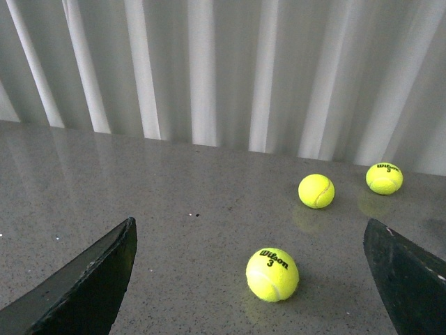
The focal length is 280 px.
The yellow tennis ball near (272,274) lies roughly 0.268 m from the fingertips.
